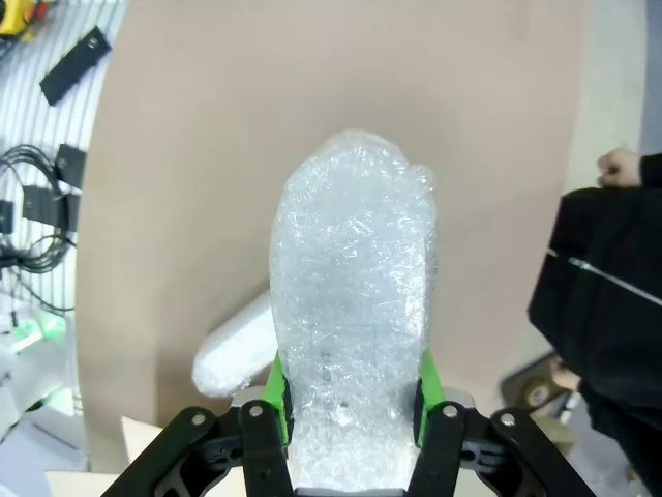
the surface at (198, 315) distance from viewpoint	0.435 metres
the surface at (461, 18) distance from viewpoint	0.369 metres
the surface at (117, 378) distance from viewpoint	0.450 metres
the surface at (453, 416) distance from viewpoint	0.095 metres
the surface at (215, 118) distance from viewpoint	0.386 metres
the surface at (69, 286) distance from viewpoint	0.565 metres
